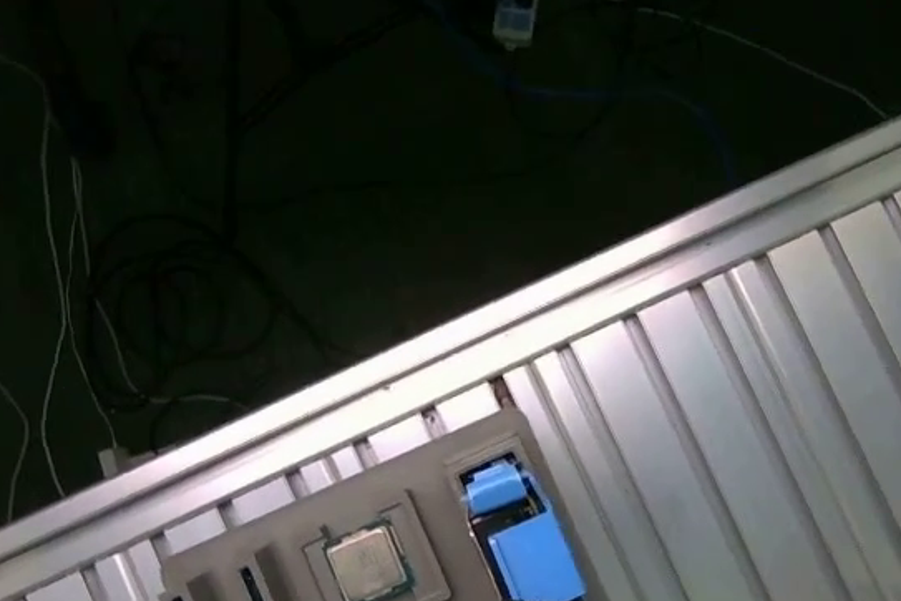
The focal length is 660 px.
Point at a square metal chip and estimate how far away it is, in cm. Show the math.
Position in the image: (370, 573)
Edge pixels: (355, 532), (381, 600)
Size in pixels = sqrt((381 - 355)**2 + (600 - 532)**2) = 73 px
Actual size ~ 3.7 cm
Distance from the camera = focal length * actual size / size in pixels = 660 * 3.7 / 73 = 33.5 cm
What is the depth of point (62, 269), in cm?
121.0
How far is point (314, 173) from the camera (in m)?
1.214
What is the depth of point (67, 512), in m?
0.347
